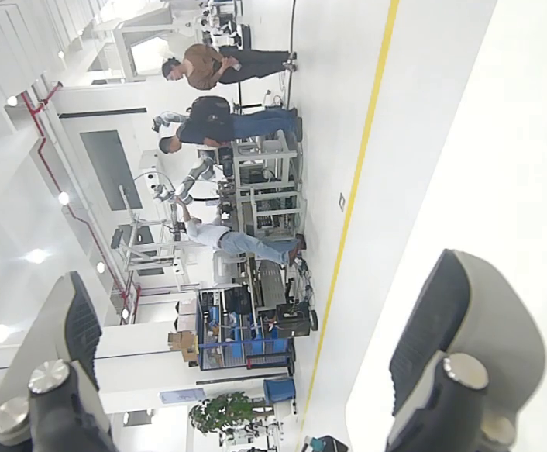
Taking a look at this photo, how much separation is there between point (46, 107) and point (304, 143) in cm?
396.3

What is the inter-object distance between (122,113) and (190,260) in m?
2.699

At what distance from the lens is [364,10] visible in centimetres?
225.2

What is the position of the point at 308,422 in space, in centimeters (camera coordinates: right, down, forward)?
(49.6, 289.6, 487.9)

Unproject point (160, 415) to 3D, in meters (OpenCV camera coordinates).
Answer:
(-2.155, 3.599, 6.119)

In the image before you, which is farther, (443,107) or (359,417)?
(443,107)

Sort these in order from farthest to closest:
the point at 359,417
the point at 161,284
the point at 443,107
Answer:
the point at 161,284 → the point at 443,107 → the point at 359,417

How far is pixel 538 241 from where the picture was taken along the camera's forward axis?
0.266 m

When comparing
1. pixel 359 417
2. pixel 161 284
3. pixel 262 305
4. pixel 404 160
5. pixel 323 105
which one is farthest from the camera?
pixel 161 284

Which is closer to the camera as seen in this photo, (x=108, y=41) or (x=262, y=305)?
(x=262, y=305)

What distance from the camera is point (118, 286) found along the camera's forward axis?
625.0cm

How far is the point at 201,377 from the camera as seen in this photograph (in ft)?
18.006

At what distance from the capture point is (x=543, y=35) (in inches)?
10.10

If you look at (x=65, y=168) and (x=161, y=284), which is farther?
(x=161, y=284)

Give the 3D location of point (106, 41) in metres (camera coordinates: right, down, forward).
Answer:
(-2.787, -3.017, 5.714)

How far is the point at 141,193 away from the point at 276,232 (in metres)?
2.999

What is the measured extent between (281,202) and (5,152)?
3.548 metres

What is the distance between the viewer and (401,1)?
1823mm

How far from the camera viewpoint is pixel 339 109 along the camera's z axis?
2828mm

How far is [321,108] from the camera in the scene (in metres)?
3.291

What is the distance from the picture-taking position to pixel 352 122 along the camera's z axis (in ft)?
8.440

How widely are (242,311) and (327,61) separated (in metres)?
3.533

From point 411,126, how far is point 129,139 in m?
5.224
